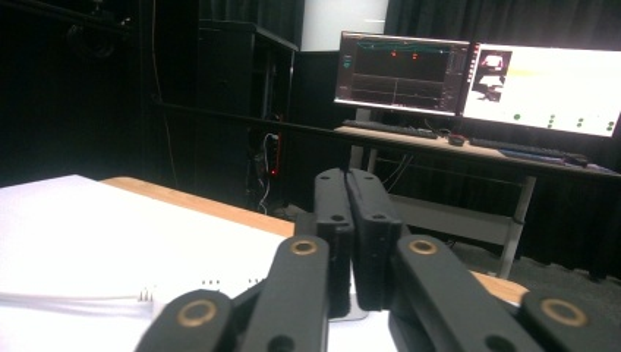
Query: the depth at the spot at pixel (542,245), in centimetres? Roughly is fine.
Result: 203
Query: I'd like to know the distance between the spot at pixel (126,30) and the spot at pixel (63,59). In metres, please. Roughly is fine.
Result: 0.29
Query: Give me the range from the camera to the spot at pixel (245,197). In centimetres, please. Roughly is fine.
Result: 183
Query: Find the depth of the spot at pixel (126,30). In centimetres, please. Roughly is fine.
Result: 136
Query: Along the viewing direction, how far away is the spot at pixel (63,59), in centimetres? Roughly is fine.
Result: 119
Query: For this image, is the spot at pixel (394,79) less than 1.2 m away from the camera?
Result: No
